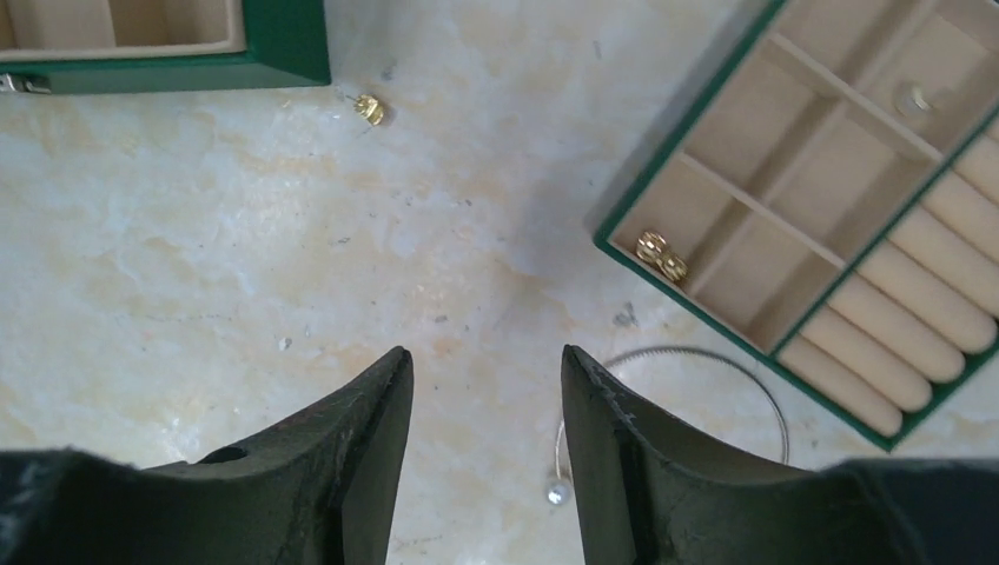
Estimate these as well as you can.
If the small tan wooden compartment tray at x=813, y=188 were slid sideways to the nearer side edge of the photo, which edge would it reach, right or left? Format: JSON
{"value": "right"}
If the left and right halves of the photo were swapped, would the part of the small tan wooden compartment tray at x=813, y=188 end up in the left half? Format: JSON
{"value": "yes"}
